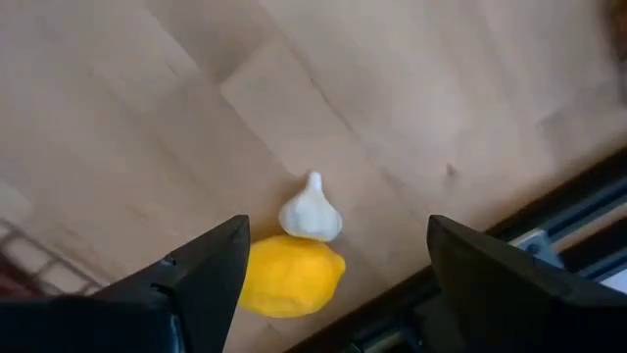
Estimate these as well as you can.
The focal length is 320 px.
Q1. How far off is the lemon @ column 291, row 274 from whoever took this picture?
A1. 179 mm

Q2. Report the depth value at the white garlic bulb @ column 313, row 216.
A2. 181 mm

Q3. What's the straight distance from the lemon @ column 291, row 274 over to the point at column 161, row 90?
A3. 127 mm

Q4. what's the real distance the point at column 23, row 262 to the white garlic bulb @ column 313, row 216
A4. 207 mm

